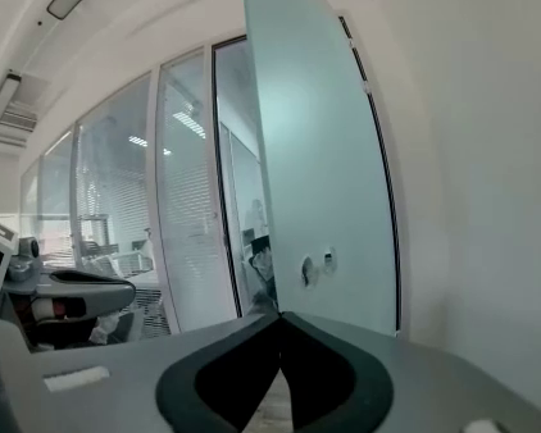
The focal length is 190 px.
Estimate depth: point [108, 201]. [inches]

roughly 46.1 in

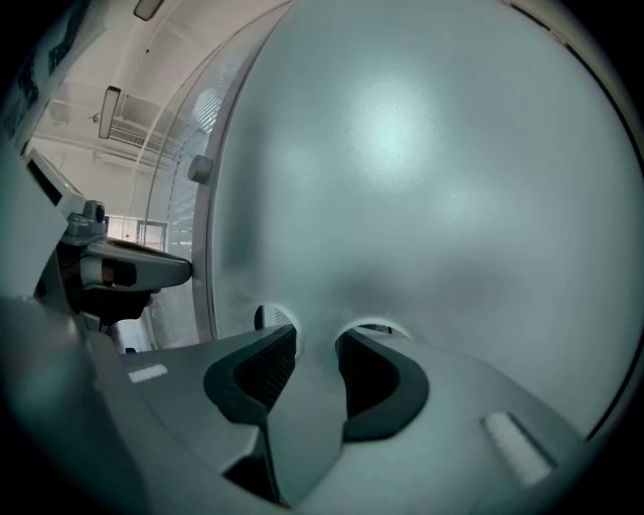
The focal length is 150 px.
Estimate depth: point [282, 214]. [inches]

roughly 4.9 in

